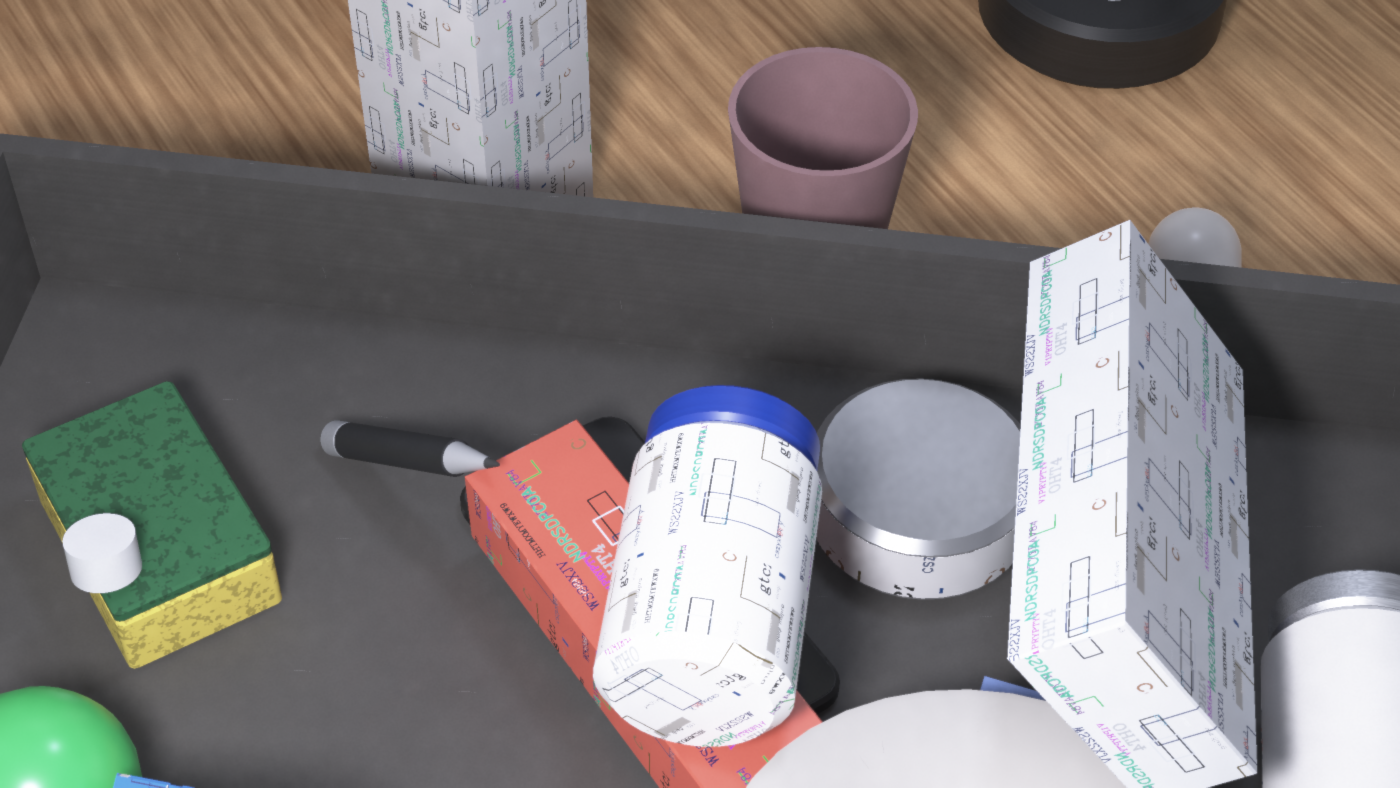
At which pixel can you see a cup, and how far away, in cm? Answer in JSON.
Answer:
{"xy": [821, 132], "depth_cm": 95.7}

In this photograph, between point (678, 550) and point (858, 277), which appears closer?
point (678, 550)

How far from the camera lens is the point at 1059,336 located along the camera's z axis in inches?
30.85

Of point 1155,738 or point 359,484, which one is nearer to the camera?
point 1155,738

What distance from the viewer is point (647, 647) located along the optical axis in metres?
0.724

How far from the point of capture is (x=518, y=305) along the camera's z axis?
3.078ft

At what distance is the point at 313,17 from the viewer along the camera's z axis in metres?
1.082

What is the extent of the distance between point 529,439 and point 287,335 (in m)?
0.115

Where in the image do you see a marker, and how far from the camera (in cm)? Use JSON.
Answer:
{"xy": [403, 449], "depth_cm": 86.0}

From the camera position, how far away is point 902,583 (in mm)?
854

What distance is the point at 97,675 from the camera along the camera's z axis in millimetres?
840

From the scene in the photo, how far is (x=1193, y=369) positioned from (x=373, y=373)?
330 mm

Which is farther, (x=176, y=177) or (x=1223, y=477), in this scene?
(x=176, y=177)

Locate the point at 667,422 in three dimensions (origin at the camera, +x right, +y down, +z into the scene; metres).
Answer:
(-0.011, 0.010, 0.785)

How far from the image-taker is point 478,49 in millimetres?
874

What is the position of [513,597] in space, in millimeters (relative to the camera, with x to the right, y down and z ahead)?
(-69, 76, 864)

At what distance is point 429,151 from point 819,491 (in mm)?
251

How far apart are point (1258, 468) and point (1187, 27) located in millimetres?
230

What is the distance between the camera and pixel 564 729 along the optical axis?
827mm
